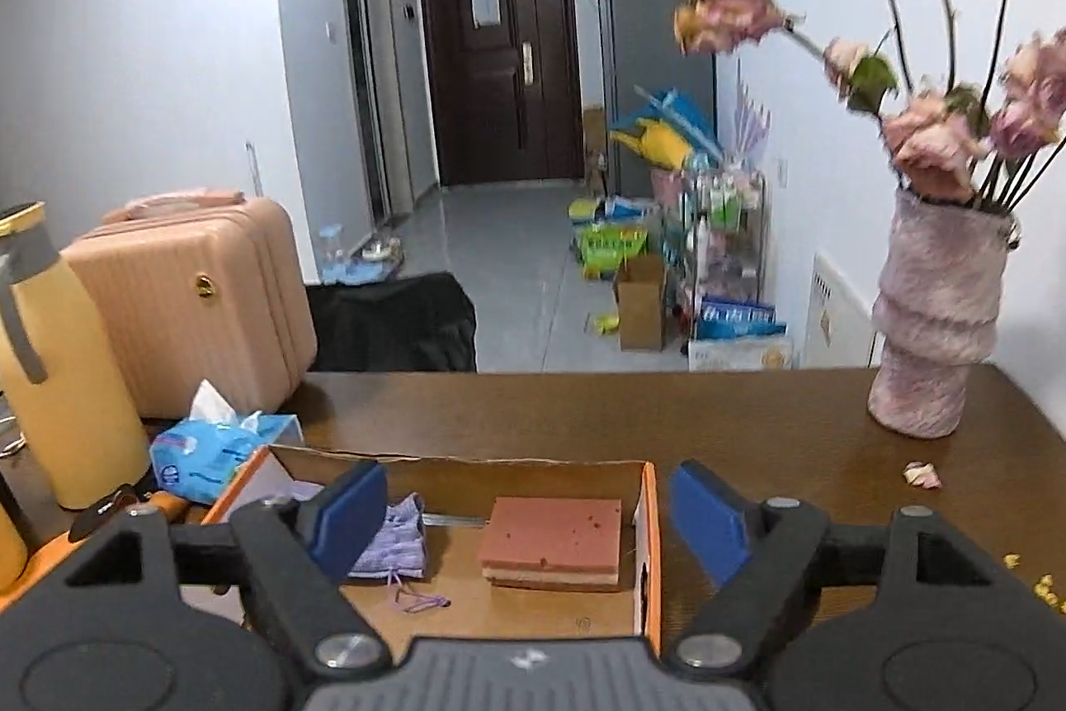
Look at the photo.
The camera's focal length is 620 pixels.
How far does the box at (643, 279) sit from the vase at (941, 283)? 177.6 cm
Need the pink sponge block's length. 10.1 cm
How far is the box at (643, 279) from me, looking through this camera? 223.0 cm
